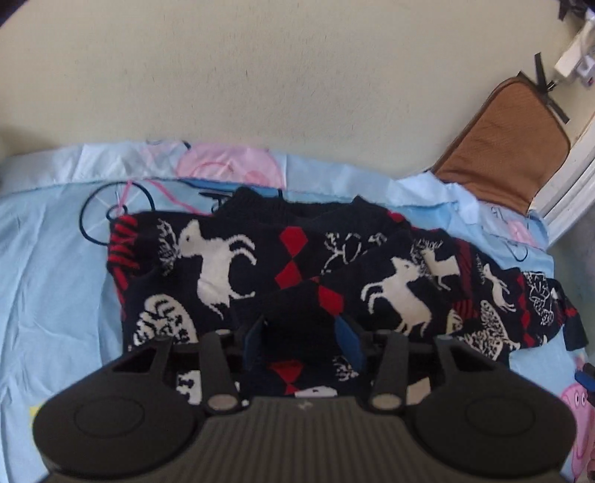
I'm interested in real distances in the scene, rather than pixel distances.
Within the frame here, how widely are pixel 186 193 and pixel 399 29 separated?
273 millimetres

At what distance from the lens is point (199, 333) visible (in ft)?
0.487

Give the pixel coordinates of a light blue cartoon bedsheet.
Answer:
[48, 282]

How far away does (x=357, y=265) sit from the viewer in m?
0.204

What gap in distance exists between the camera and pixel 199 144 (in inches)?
10.60

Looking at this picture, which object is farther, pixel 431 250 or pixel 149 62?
pixel 431 250

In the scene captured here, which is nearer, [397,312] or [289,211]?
[397,312]

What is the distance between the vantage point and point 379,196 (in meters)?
0.333

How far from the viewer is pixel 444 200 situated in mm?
333

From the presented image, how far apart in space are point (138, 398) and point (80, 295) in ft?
0.510

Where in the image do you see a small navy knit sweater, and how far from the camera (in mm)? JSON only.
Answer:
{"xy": [231, 260], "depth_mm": 178}

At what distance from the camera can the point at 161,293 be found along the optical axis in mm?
145

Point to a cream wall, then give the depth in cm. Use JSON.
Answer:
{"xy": [279, 74], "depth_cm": 23.1}

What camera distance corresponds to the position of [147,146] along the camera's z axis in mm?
244

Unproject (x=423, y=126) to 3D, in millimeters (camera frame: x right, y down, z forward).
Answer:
(153, -166, 304)

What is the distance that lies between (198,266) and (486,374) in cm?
16.2

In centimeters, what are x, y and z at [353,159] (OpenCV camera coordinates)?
(6.3, -12.3, 33.8)

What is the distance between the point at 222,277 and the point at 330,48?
0.234 metres

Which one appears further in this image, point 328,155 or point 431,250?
point 328,155

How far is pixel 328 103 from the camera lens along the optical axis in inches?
10.55
